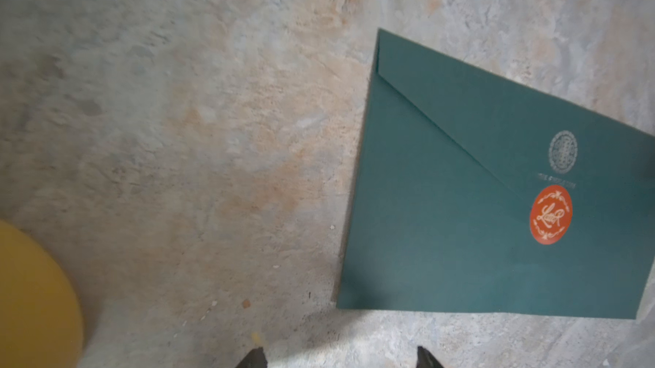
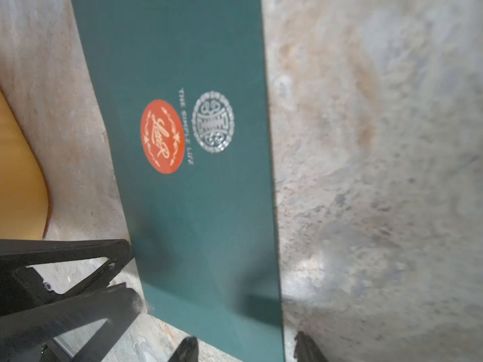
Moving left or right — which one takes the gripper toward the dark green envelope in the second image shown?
left
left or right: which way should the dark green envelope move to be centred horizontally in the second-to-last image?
left
